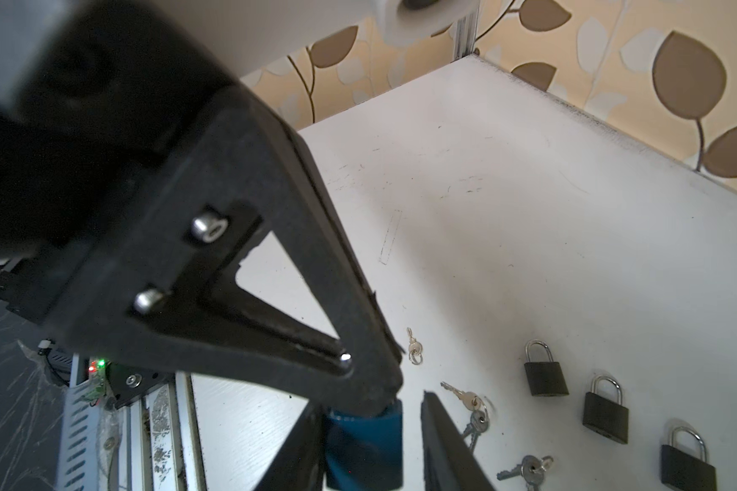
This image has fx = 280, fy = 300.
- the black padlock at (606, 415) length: 5 centimeters
